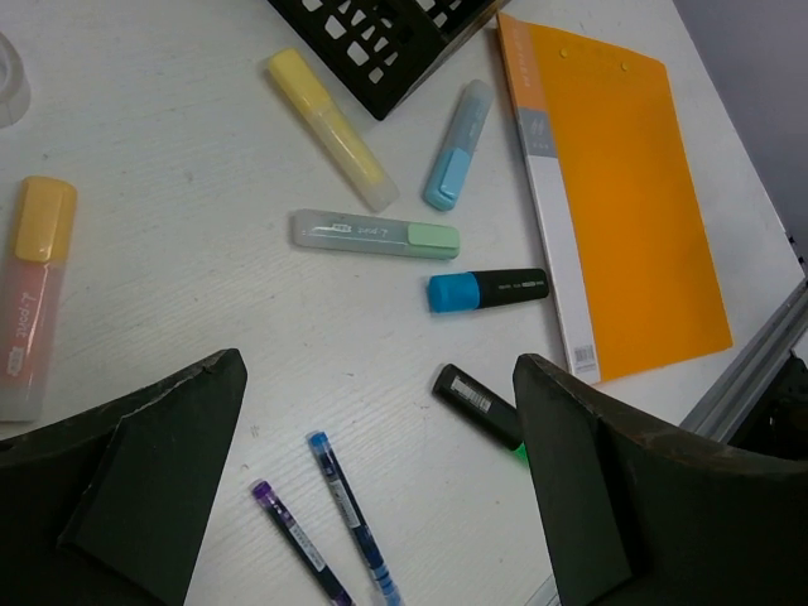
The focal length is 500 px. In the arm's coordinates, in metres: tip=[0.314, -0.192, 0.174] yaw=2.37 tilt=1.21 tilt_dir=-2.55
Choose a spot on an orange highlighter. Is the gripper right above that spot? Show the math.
Orange highlighter: at (32, 303)
Going straight down, the gripper lands at: (257, 402)
Offset right in the image ≈ -0.113 m
Offset up in the image ≈ 0.038 m
Image right, in the arm's axes = (cos(yaw), sin(yaw)) = (cos(2.37), sin(2.37)) = (-0.717, 0.697)
Image up, in the arm's axes = (-sin(yaw), cos(yaw)) = (-0.697, -0.717)
Move = offset right · image right + offset up · image up = -0.113 · (-0.717, 0.697) + 0.038 · (-0.697, -0.717) = (0.055, -0.106) m
Goal = tip + move = (0.314, -0.192) + (0.055, -0.106) = (0.369, -0.298) m
Distance to move = √(0.055² + (-0.106)²) = 0.119 m
Lined up (within 0.02 m)? 0.119 ≥ 0.02, so no
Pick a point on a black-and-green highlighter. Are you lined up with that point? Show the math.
Black-and-green highlighter: at (476, 403)
Going straight down, the gripper lands at: (257, 402)
Offset right in the image ≈ 0.142 m
Offset up in the image ≈ 0.004 m
Image right, in the arm's axes = (cos(yaw), sin(yaw)) = (cos(2.37), sin(2.37)) = (-0.717, 0.697)
Image up, in the arm's axes = (-sin(yaw), cos(yaw)) = (-0.697, -0.717)
Move = offset right · image right + offset up · image up = 0.142 · (-0.717, 0.697) + 0.004 · (-0.697, -0.717) = (-0.105, 0.096) m
Goal = tip + move = (0.314, -0.192) + (-0.105, 0.096) = (0.209, -0.096) m
Distance to move = √((-0.105)² + 0.096²) = 0.142 m
Lined up (within 0.02 m)? 0.142 ≥ 0.02, so no
